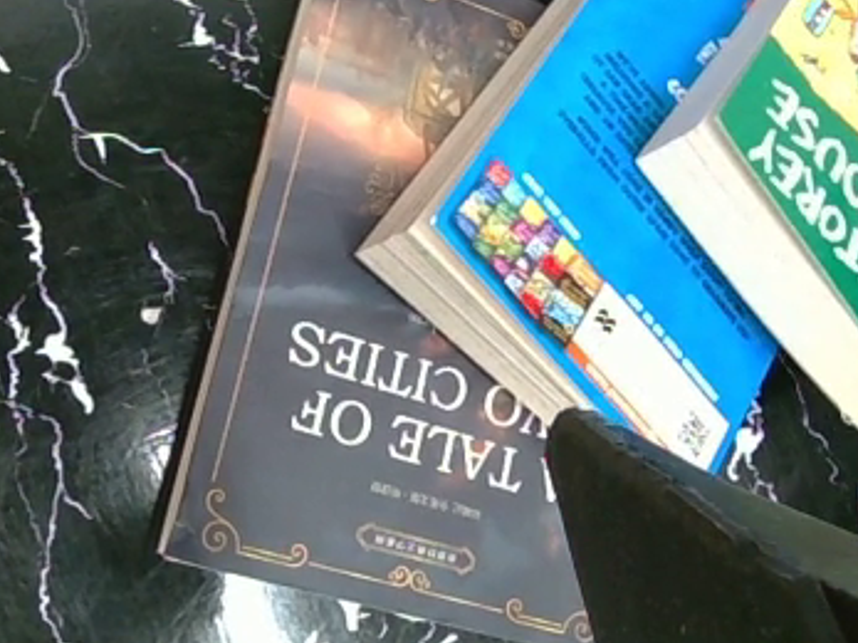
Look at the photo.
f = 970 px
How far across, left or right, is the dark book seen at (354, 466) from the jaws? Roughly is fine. 0.02 m to the right
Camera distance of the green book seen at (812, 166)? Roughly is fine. 0.29 m
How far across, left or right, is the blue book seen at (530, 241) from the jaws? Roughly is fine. 0.07 m to the right
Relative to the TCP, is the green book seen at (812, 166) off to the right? yes
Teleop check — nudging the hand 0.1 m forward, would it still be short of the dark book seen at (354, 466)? no
